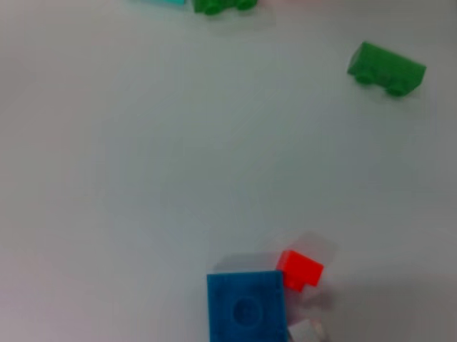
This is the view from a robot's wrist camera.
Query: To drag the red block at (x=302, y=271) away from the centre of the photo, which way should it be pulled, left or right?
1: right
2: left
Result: 1
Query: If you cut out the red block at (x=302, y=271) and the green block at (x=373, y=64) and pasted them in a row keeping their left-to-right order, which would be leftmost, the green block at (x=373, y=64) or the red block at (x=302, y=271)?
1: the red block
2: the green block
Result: 1
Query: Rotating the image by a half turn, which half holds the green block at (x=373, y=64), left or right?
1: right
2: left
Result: 2
